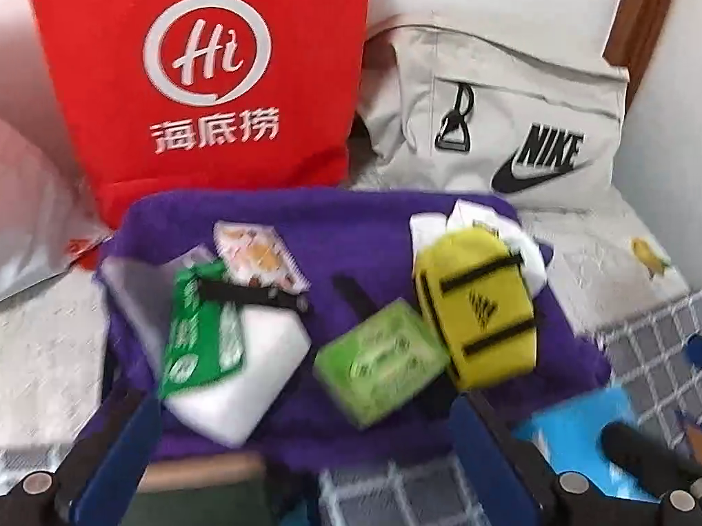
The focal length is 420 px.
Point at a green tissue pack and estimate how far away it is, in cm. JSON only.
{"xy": [378, 362], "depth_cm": 25.9}
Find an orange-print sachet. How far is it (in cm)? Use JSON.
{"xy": [258, 255], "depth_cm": 31.2}
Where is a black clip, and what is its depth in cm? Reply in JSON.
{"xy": [254, 296], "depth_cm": 28.1}
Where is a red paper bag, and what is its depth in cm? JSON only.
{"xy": [209, 38], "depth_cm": 23.9}
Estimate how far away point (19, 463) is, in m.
0.207
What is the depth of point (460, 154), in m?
0.346
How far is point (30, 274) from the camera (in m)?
0.284
